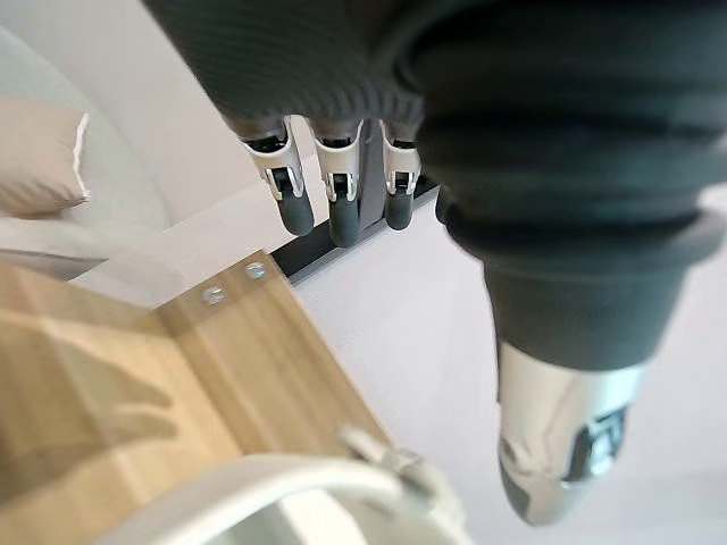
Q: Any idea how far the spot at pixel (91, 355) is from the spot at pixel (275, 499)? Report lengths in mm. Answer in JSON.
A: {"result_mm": 104}
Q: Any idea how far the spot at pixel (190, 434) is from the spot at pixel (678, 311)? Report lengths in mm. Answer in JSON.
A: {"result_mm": 387}
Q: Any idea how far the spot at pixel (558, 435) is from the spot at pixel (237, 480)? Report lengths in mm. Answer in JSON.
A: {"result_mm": 67}
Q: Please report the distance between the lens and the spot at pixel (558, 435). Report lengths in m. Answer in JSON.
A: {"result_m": 0.066}
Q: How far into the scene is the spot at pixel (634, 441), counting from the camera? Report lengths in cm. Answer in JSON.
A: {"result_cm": 27.0}
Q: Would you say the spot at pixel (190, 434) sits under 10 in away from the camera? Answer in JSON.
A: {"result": true}
